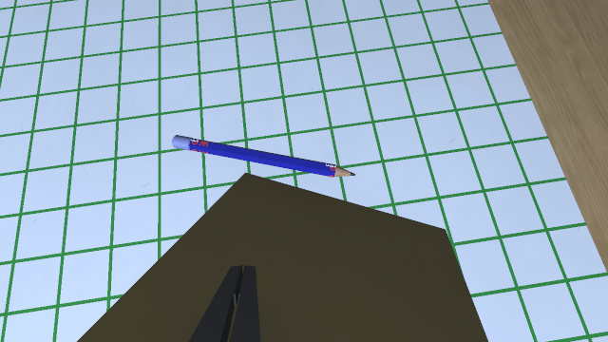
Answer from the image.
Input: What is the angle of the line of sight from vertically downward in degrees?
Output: 19
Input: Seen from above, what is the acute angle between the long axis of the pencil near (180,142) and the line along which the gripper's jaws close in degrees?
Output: 11
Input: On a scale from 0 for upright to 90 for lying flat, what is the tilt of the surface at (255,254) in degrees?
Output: 42
